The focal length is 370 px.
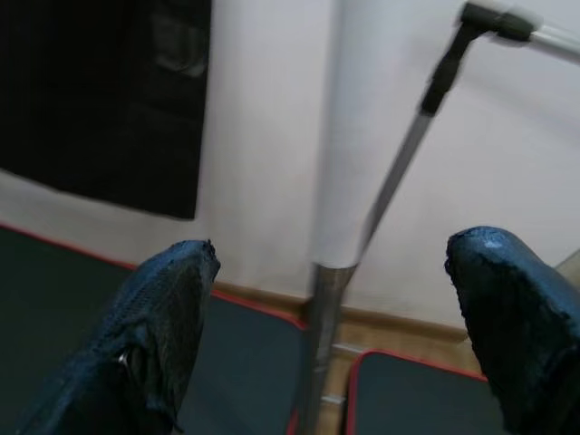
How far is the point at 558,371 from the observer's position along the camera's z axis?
0.06 meters

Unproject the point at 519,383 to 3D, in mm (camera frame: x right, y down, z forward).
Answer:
(44, 33, 71)

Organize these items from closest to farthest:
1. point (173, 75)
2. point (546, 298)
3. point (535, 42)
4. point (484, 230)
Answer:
point (546, 298), point (484, 230), point (535, 42), point (173, 75)

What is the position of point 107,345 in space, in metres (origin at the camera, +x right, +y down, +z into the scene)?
(-0.030, 0.022, 0.061)

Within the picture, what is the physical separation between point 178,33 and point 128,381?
45.1 cm

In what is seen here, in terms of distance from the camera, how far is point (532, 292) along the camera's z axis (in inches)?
2.68

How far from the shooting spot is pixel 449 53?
0.34m

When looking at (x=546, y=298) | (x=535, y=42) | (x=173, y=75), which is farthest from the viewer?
(x=173, y=75)

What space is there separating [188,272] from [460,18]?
32.7cm

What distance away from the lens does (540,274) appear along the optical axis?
0.07 m

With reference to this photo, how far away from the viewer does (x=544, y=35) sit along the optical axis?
299 mm

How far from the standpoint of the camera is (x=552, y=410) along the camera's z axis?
65 mm

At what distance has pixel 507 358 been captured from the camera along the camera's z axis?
75mm

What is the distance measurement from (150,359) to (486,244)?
0.244ft

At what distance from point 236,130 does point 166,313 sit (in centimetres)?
50.1

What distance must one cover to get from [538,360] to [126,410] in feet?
0.24

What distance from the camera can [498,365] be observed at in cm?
7.8

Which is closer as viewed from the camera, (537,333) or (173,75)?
(537,333)

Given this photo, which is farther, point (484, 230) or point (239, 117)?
point (239, 117)

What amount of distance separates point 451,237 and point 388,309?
31.79 inches

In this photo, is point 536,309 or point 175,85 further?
point 175,85

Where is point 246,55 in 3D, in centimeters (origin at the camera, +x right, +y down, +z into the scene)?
(-5.8, -20.3, 47.1)

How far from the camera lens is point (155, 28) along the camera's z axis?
1.400ft
